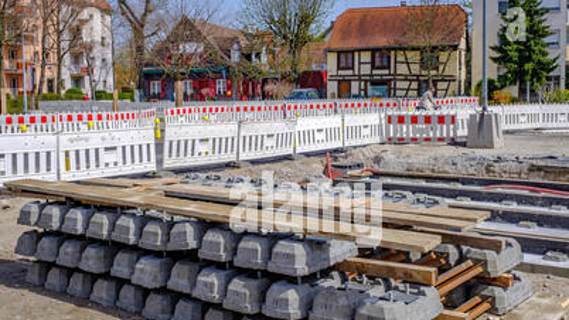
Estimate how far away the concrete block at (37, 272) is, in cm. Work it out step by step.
Endpoints: (40, 261), (32, 285)
True span ≈ 27.7 cm
Apparent span = sqrt((40 - 32)^2 + (285 - 261)^2) = 25 px
Focal length ≈ 730 px
Depth = focal length * true span / apparent span = 730 * 27.7 / 25 = 808.8 cm
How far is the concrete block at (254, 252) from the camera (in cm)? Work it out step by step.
Endpoints: (258, 235), (248, 269)
True span ≈ 28.3 cm
Apparent span = sqrt((258 - 248)^2 + (269 - 235)^2) = 35 px
Depth = focal length * true span / apparent span = 730 * 28.3 / 35 = 590.3 cm
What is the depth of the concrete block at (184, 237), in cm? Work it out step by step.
Endpoints: (169, 234), (203, 234)
True span ≈ 30.5 cm
Apparent span = 203 - 169 = 34 px
Depth = focal length * true span / apparent span = 730 * 30.5 / 34 = 654.9 cm
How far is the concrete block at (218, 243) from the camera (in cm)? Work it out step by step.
Endpoints: (221, 228), (211, 261)
True span ≈ 29.1 cm
Apparent span = sqrt((221 - 211)^2 + (261 - 228)^2) = 34 px
Depth = focal length * true span / apparent span = 730 * 29.1 / 34 = 624.8 cm
